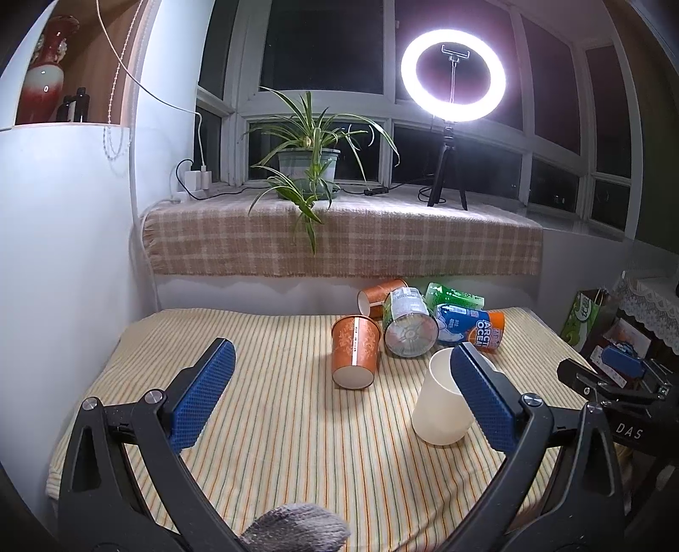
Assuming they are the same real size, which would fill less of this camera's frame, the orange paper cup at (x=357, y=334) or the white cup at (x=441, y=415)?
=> the orange paper cup
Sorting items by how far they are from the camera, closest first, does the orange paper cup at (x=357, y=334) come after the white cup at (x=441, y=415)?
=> yes
